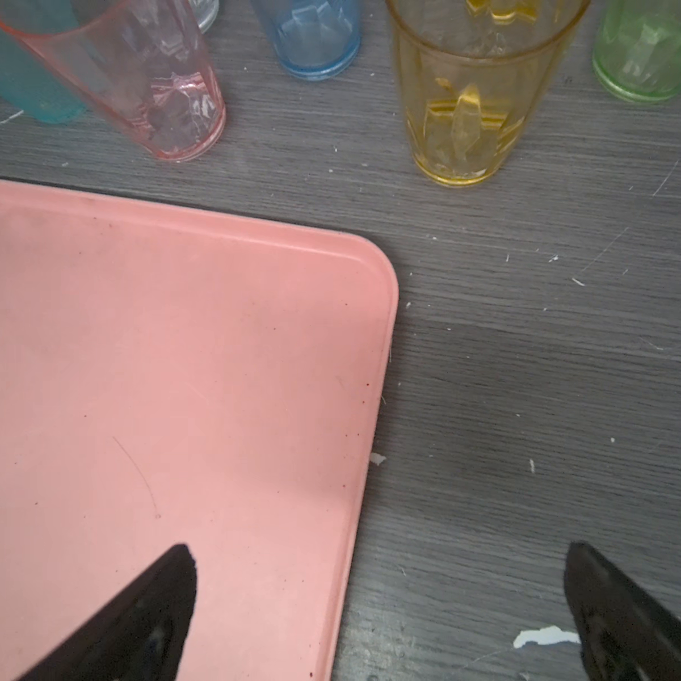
What sign is the short pink faceted tumbler at (127, 53)'s horizontal offset from centre if rightward counts as positive, positive or negative? negative
If the gripper moved left, as seen from its wrist camera, would that carry it toward the short pink faceted tumbler at (127, 53)? yes
Imagine wiping the image blank with a sideways stroke beginning at the left border. Does the salmon-pink tray at (123, 362) vanish ahead of the centre point? yes
